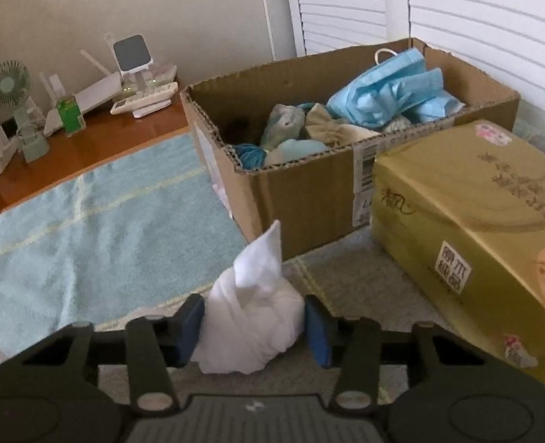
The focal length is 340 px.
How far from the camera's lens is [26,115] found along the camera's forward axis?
0.49 metres

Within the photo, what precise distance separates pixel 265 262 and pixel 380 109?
14.3cm

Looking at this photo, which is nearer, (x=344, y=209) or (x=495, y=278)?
(x=495, y=278)

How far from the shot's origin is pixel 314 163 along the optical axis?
0.15m

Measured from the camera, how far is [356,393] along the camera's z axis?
2.49 inches

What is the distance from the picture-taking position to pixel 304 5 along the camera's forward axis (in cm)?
69.3

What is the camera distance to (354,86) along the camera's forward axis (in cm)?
21.1

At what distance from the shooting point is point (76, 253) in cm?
22.3

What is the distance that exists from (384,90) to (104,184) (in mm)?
254

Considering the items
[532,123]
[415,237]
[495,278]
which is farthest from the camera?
[532,123]

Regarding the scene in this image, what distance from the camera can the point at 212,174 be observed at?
0.782 feet

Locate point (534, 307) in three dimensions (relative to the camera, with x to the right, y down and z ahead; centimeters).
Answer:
(9.1, 2.9, 8.8)

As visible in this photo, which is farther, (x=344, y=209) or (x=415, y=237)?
(x=344, y=209)

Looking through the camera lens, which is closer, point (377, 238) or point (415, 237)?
point (415, 237)

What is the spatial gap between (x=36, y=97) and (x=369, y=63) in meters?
0.78

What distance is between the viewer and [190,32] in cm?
72.9

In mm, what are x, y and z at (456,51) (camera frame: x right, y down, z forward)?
(239, -216, 346)

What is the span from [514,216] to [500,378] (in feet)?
0.26

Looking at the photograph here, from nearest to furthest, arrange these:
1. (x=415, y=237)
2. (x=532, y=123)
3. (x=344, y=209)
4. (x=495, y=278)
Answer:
(x=495, y=278) → (x=415, y=237) → (x=344, y=209) → (x=532, y=123)

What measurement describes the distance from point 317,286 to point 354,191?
0.175ft

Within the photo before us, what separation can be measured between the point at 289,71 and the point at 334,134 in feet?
0.23

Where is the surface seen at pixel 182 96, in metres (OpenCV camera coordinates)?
(-0.062, -0.088, 0.221)

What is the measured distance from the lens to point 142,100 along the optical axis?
0.56 metres
